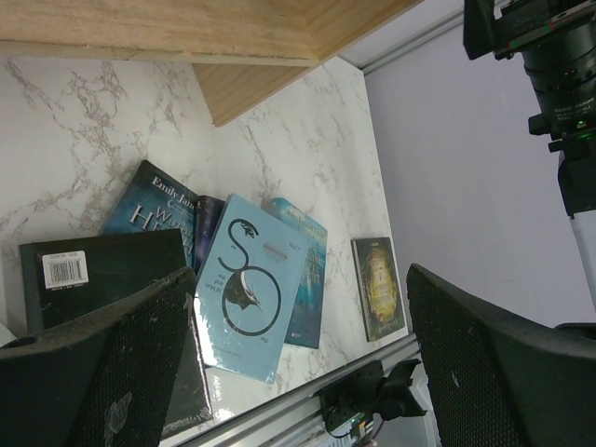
A string stretched from pixel [499, 137] to pixel [78, 374] would measure 90.6 centimetres.
The depth of pixel [267, 271] is 50.7 centimetres.
Pixel [499, 137] is at a depth of 80.5 centimetres.
From the viewpoint of this photo, pixel [383, 241] is 86.1 centimetres away.
For pixel [246, 124] versus pixel [78, 374], the deeper object is pixel [246, 124].
Weighing pixel [538, 91] against pixel [352, 235] for camera distance, the nearer is pixel [538, 91].
distance from pixel [267, 271] to pixel [383, 241] is roughly 42.7 centimetres
